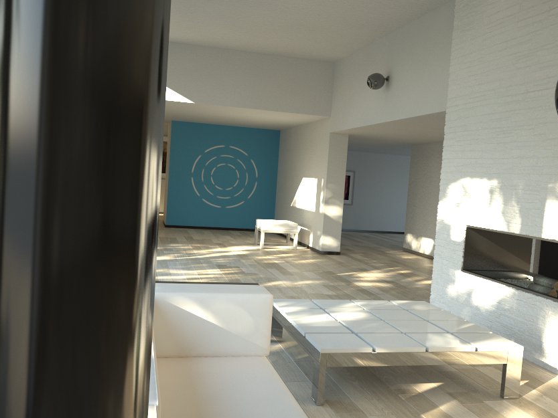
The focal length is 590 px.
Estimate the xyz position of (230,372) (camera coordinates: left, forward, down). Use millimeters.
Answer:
(197, 2400, 663)

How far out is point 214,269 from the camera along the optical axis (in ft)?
23.9

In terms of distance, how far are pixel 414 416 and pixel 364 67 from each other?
19.5 ft

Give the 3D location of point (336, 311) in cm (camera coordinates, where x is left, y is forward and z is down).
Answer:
(-38, 395, 69)

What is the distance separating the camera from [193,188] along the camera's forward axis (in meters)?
12.4

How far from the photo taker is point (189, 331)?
2.56m

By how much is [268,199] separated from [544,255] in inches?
258

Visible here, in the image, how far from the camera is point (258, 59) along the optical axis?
357 inches

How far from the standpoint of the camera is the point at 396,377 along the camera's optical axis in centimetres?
361

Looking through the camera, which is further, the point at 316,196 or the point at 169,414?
the point at 316,196

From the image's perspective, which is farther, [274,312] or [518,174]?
[518,174]

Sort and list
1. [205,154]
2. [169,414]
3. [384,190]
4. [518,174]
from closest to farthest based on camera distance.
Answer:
[169,414] < [518,174] < [205,154] < [384,190]

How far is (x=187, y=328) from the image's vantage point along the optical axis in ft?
8.39

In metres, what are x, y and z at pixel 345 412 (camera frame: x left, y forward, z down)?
(-0.34, 3.01, 1.04)

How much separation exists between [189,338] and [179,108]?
7707mm

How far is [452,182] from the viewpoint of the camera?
5330 millimetres

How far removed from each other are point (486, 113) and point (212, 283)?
306 centimetres

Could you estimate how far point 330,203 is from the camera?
31.1 feet

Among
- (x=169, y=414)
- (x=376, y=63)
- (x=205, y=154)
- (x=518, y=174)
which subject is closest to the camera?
(x=169, y=414)

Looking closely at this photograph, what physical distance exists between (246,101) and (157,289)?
6781 mm

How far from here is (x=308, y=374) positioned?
3.58 metres

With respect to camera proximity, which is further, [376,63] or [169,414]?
[376,63]

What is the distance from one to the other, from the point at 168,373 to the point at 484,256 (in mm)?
3574
